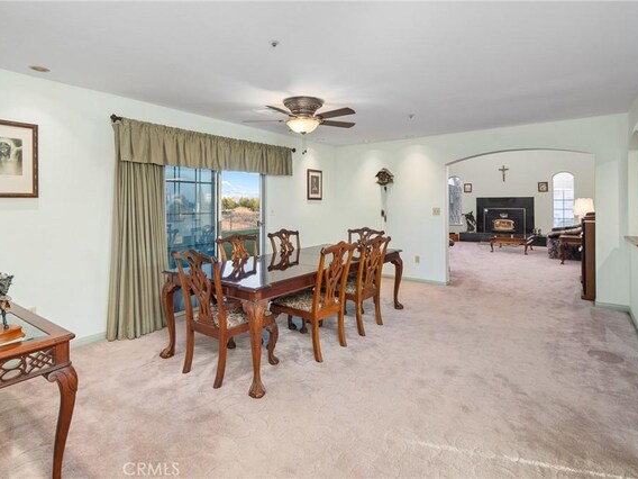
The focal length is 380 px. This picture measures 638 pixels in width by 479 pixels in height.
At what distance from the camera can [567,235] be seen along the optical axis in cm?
816

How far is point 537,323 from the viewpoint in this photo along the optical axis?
13.3 feet

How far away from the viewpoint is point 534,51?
2.71 metres

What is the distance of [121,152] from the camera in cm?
367

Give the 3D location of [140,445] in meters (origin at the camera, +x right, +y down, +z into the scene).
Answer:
(-0.95, 1.10, 2.05)

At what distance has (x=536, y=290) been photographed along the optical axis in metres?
5.52

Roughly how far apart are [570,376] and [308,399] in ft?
6.37

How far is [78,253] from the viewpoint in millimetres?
3535

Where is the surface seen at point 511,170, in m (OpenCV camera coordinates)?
(6.08, -2.18, 12.03)

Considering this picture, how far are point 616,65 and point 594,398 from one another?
2.51m

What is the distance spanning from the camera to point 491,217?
1236 centimetres

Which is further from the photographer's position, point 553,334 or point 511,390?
point 553,334

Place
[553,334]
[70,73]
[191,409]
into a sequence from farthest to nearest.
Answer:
1. [553,334]
2. [70,73]
3. [191,409]

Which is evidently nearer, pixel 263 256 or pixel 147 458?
pixel 147 458

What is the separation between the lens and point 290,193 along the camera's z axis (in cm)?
596

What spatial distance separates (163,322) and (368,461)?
2858 mm

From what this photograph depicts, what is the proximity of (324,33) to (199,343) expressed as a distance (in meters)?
2.76

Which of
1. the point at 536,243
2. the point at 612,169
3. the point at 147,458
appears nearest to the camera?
the point at 147,458

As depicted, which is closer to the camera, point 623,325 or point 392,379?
point 392,379

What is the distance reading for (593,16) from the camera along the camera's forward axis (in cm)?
223

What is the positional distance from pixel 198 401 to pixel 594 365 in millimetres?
2971

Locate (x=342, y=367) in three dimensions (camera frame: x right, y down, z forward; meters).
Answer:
(0.18, 1.00, 3.01)

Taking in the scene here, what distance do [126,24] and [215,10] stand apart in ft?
1.94
